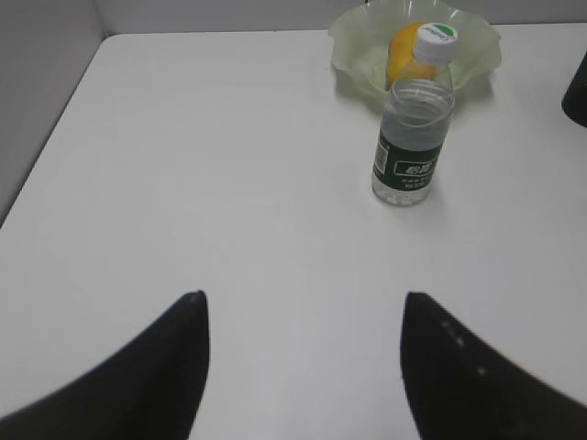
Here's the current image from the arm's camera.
What does the bottle @ (420,100) measure across? A rough figure will do. Don't use digits.
=> Fifty-three millimetres.
Guess how far the bottle @ (420,100) is from the lens. A rough figure will do. Don't use digits.
=> Three hundred sixty-two millimetres.
How long would the bottle @ (420,100) be if I held it up to a ruler? A rough figure will do. Don't use digits.
=> One hundred sixty-nine millimetres.
